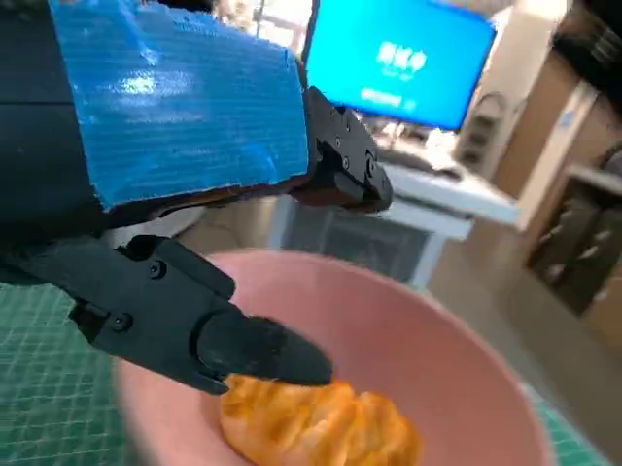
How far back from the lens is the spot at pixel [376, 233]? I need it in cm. That's 119.9 centimetres.
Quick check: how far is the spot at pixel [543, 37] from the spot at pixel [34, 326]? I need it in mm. 5750 millimetres
